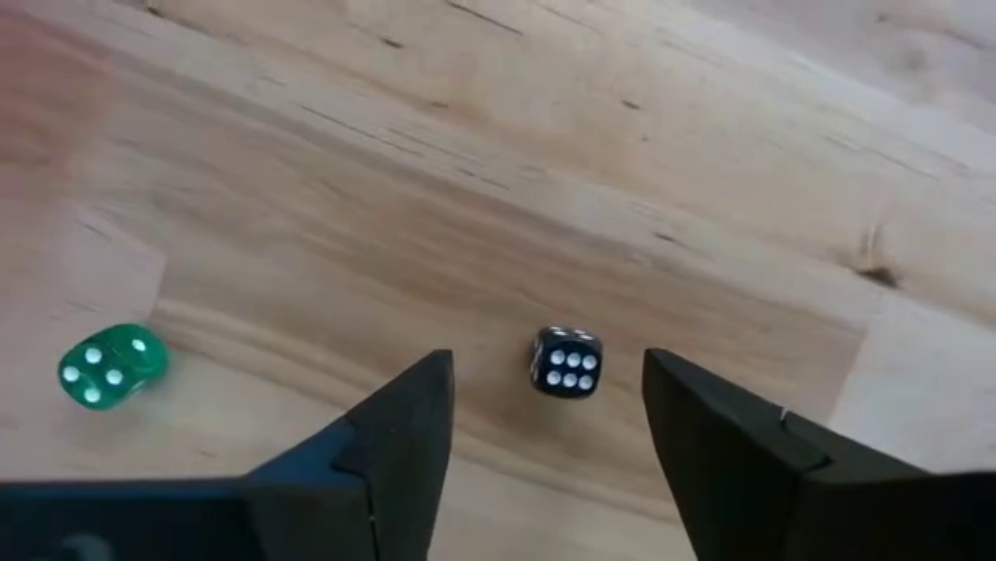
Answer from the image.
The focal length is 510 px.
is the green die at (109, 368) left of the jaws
Yes.
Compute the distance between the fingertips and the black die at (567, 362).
Roughly 4 millimeters.
